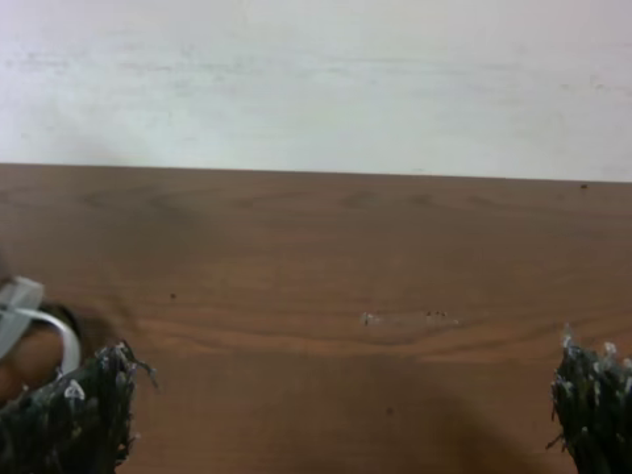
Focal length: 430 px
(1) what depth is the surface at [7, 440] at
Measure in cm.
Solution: About 6.4 centimetres from the camera.
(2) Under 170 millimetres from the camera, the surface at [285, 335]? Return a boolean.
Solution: false
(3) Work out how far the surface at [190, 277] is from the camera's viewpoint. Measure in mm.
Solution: Maybe 408 millimetres.
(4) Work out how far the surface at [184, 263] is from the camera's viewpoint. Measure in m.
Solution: Around 0.425 metres.
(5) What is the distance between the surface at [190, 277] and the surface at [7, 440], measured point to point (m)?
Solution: roughly 0.352 metres
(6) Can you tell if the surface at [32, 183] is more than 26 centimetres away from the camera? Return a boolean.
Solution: true
